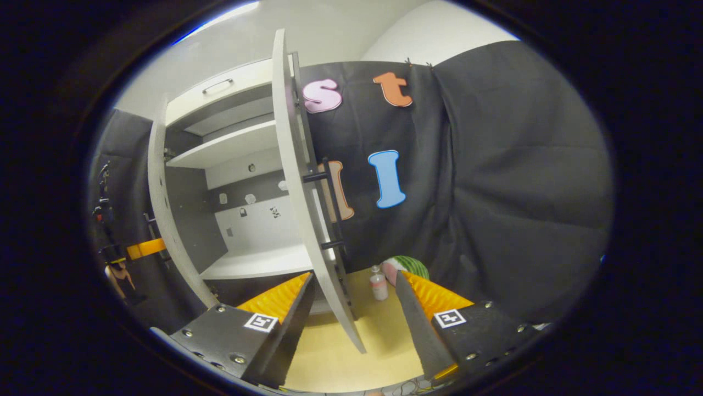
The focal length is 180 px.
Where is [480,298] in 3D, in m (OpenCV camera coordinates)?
(0.778, 0.663, 0.707)

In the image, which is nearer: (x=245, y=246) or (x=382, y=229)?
(x=245, y=246)

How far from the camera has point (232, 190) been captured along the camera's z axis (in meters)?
0.622

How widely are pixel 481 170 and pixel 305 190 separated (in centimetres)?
79.4

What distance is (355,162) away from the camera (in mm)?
769

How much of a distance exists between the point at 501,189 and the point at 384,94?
29.01 inches

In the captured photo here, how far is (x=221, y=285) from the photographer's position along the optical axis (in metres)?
0.478

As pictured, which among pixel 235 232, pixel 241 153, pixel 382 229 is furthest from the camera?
pixel 382 229

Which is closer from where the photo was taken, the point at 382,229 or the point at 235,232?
the point at 235,232

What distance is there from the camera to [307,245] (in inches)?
7.58

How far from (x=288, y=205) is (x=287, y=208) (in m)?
0.016

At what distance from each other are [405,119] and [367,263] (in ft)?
2.819

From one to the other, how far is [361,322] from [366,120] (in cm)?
100.2

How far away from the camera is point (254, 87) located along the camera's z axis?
0.336 m

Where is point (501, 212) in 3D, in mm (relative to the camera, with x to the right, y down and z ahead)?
(649, 50, 564)

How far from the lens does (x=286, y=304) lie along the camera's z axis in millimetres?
87

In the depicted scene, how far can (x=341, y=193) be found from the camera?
0.782m

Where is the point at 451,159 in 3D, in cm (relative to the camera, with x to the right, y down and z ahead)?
(50.8, -25.0, 78.5)

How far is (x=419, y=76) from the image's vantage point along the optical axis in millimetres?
689

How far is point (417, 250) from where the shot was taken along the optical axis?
907 millimetres

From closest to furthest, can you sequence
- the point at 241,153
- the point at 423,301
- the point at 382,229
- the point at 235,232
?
the point at 423,301 → the point at 241,153 → the point at 235,232 → the point at 382,229

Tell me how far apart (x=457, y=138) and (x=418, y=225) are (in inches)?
22.03

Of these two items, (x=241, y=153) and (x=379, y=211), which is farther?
(x=379, y=211)
